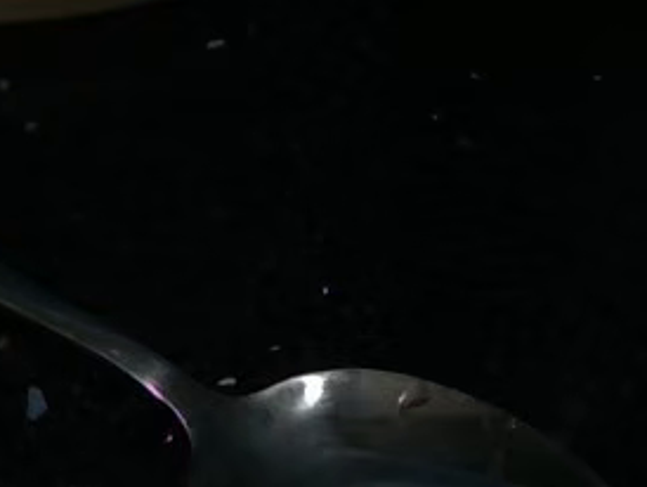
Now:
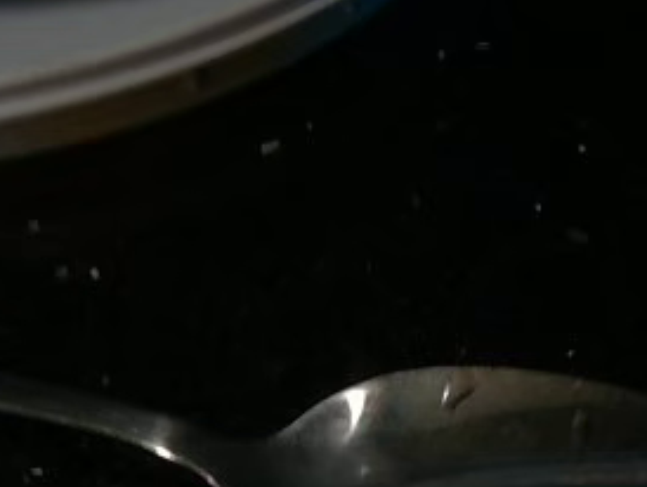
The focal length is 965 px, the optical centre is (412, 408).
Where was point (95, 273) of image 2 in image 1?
[54, 126]
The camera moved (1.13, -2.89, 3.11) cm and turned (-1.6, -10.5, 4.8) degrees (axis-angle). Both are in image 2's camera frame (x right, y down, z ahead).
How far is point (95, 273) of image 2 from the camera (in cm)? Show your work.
Match in image 1: (54, 126)
Lens distortion: small
Corrected for the turn = (54, 126) rotated by (1.6, 10.5, -4.8) degrees = (220, 134)
Parallax in y = 134 - 273 = -139 px
Pixels from centre = 134 - 408 = -274 px
Depth = (focal length * move down - pixels from centre * move ahead) / parallax = (965 * (-2.89) - (-274) * 3.11) / (-139) = (-2788.85 - (-852.14)) / (-139) = -1936.71 / (-139) = 13.9 cm
